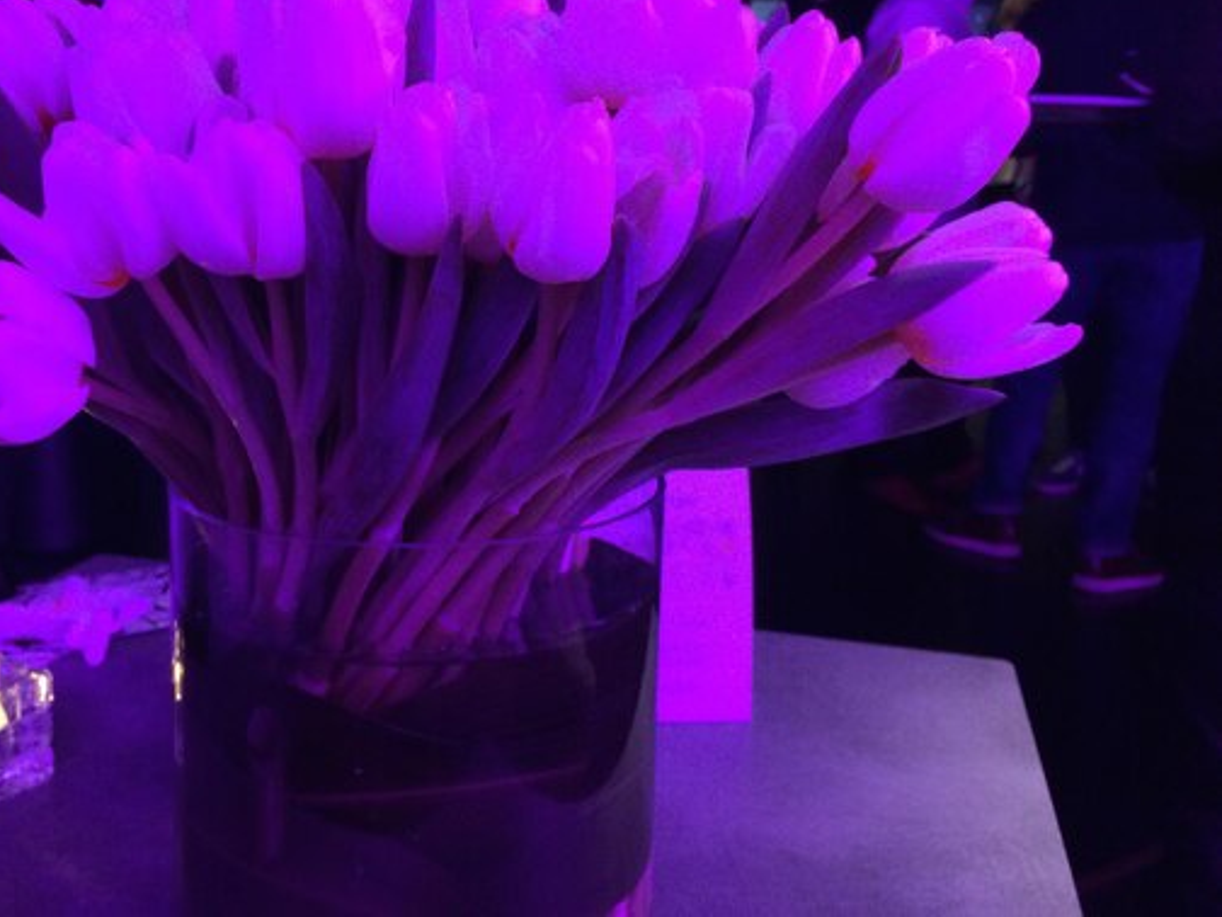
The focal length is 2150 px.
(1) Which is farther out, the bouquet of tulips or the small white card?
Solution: small white card
